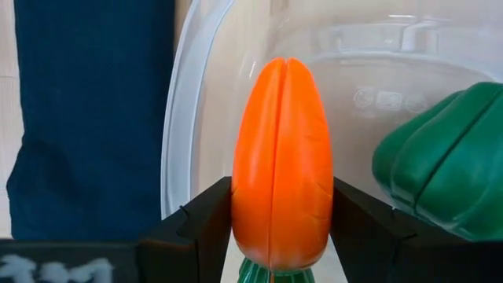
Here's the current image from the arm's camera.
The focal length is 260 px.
If the tupperware were pushed to the left in the image, would it end up nearer the photo's centre? Return JSON.
Answer: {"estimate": "yes"}
Sweeping your eyes right to left across the picture, which one do you see second, the carrot or the tupperware? Return JSON.
Answer: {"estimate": "the carrot"}
If the picture were flipped upside down, would the carrot be below the tupperware? Return JSON.
Answer: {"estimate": "no"}
Turn the image upside down: which of the tupperware or the carrot would now appear lower? Return JSON.
Answer: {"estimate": "the tupperware"}
